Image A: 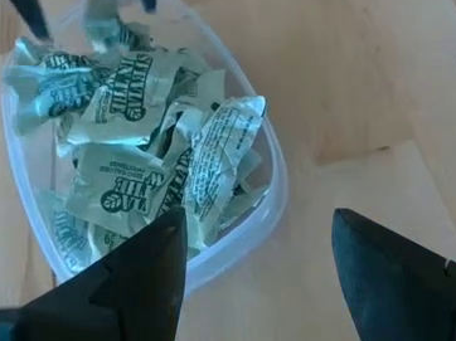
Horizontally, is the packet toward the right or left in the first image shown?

Left

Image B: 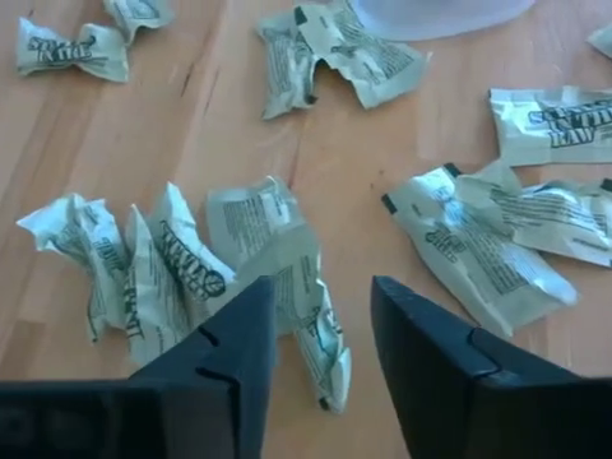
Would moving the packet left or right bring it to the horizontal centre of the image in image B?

Left

